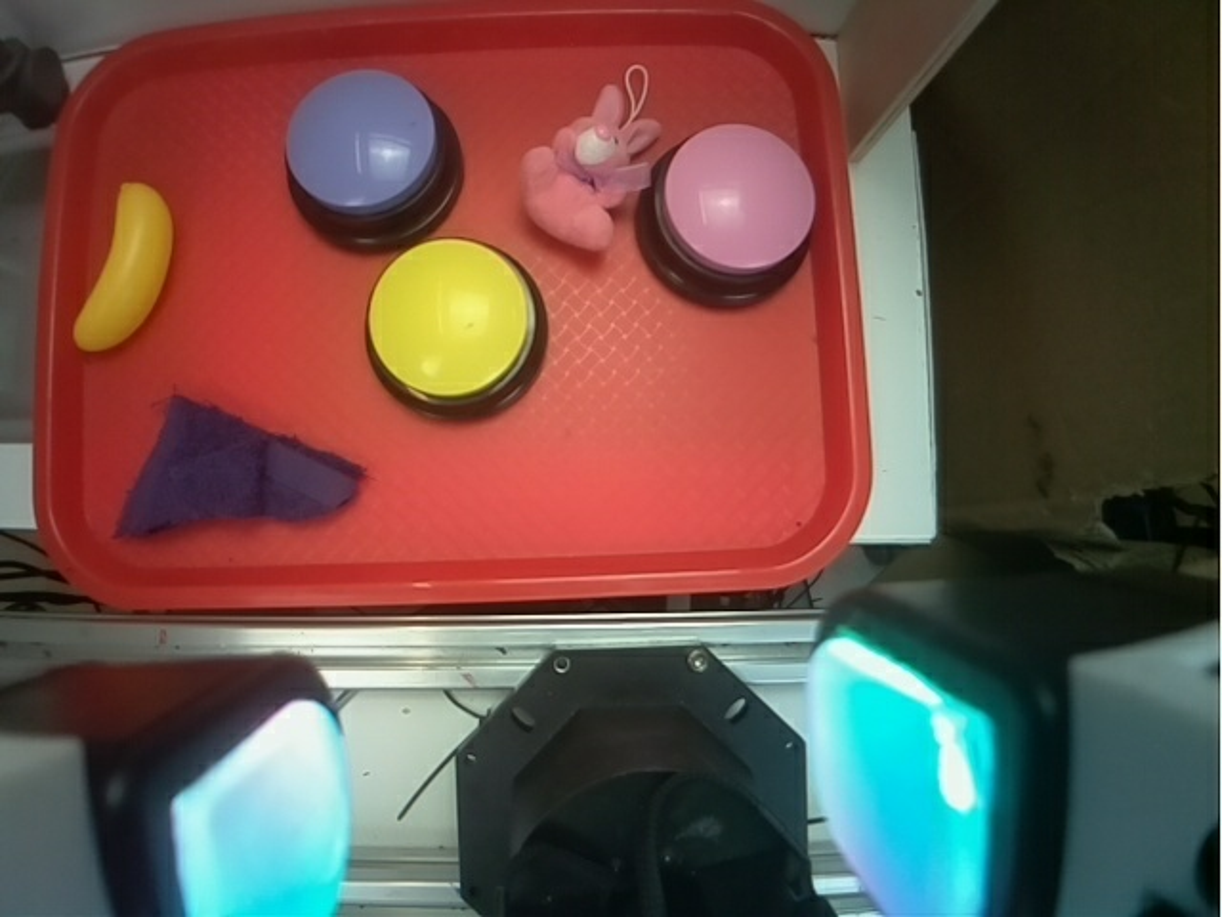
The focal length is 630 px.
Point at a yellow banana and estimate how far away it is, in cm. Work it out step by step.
Pixel: (125, 264)
Edges: (104, 264), (162, 283)
Size in pixels = √((162 - 104)² + (283 - 264)²) = 61 px
Real size ≈ 3.0 cm
Distance = focal length · real size / size in pixels = 630 · 3.0 / 61 = 31.0 cm
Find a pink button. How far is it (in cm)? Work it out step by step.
Pixel: (736, 201)
Edges: (663, 199), (814, 199)
Size in pixels = 814 - 663 = 151 px
Real size ≈ 7.4 cm
Distance = focal length · real size / size in pixels = 630 · 7.4 / 151 = 30.9 cm
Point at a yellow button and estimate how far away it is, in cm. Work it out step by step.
Pixel: (453, 321)
Edges: (456, 239), (456, 419)
Size in pixels = 419 - 239 = 180 px
Real size ≈ 8.4 cm
Distance = focal length · real size / size in pixels = 630 · 8.4 / 180 = 29.4 cm
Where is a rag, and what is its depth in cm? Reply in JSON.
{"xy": [226, 472], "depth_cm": 29.4}
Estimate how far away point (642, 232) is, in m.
0.32
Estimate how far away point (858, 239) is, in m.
0.33
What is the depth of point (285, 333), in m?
0.32
